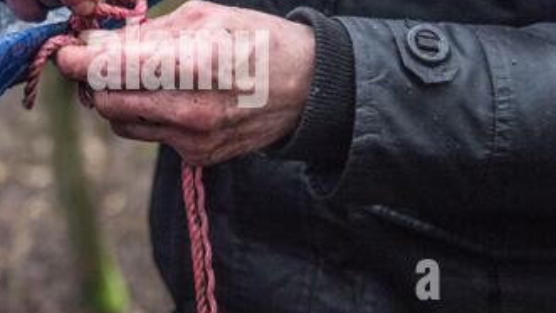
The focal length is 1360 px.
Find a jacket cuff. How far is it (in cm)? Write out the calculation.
Location: (325, 106)
Opposite edges: (319, 196), (331, 19)
Size in the image = √((331 - 319)² + (196 - 19)²) = 177 px
True size ≈ 12.0 cm
Distance = focal length · true size / size in the image = 1360 · 12.0 / 177 = 92.2 cm
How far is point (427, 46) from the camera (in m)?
0.932
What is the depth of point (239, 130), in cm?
91.8
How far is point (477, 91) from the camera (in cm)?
92.5
